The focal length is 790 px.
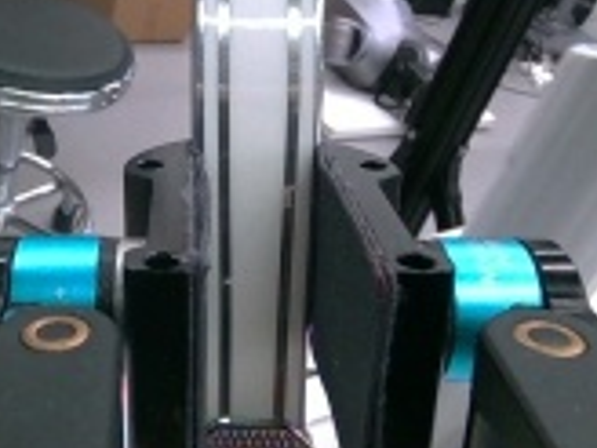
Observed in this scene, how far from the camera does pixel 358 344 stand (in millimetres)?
84

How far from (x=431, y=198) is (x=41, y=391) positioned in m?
1.410

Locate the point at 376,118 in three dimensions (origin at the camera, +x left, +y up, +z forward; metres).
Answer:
(-0.204, 0.287, 2.177)

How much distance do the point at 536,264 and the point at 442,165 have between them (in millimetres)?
1353

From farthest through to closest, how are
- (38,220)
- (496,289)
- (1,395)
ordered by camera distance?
(38,220) > (496,289) > (1,395)

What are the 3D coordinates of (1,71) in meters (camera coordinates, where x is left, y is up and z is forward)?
(0.369, 0.190, 0.937)

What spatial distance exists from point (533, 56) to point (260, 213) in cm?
334.2

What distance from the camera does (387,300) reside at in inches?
3.10

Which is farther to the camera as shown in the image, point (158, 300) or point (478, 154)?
point (478, 154)

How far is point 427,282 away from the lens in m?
0.078

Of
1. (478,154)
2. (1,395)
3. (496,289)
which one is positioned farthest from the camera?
(478,154)

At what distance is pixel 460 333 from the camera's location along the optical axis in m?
0.080

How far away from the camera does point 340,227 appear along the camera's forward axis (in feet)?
0.291

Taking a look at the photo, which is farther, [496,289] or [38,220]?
[38,220]

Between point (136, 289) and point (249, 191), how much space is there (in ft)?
0.075

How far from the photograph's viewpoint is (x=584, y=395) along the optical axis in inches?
2.66

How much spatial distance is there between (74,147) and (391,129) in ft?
2.922

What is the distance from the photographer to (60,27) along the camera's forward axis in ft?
3.562

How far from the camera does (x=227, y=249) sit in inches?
3.71

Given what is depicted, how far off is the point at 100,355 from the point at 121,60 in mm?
1055

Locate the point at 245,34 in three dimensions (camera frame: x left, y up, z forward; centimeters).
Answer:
(0.6, 2.3, 9.4)

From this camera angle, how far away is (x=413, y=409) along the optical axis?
0.268 feet

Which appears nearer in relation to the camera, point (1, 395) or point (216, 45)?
point (1, 395)
